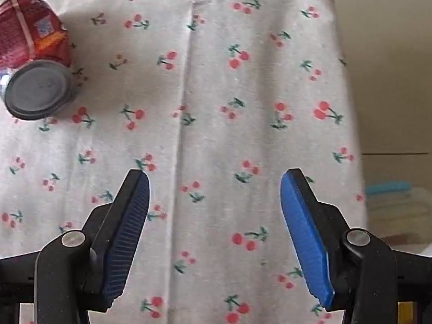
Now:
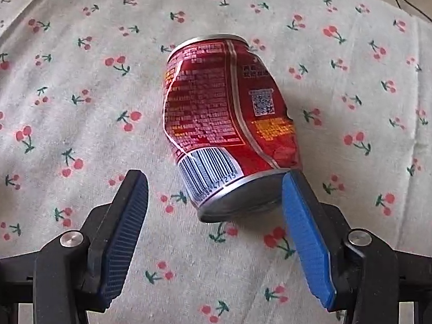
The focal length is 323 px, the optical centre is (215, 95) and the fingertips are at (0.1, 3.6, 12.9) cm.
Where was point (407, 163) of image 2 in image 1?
[186, 22]
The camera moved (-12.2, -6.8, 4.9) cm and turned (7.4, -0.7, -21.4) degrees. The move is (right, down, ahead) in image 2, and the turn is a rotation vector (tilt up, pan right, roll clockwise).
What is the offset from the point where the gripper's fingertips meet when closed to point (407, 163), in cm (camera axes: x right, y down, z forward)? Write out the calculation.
Same point in image 1: (186, 22)
Lens distortion: too large to triangulate
Depth ≈ 17.3 cm
Right of the camera ≈ 12.0 cm
Down from the camera ≈ 4.2 cm
Offset = (right, down, depth) - fingertips = (12.0, 4.2, 17.3) - (0.1, 3.6, 12.9) = (11.9, 0.6, 4.4) cm
If I closed now, would that point be between the fingertips? no
